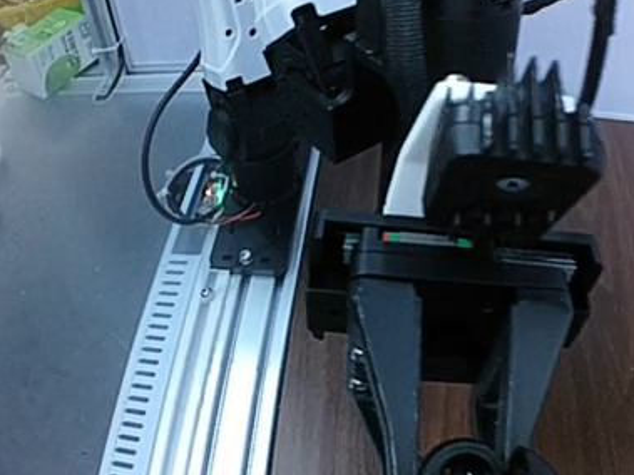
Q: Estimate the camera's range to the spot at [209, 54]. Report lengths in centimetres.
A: 40.5 centimetres.
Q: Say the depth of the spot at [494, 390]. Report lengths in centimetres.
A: 18.6 centimetres.
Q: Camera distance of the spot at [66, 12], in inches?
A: 27.6 inches.
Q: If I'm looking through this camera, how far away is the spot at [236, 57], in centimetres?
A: 40.0 centimetres.
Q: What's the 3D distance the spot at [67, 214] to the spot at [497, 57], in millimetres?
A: 486 millimetres.
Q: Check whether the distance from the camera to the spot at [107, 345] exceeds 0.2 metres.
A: Yes.
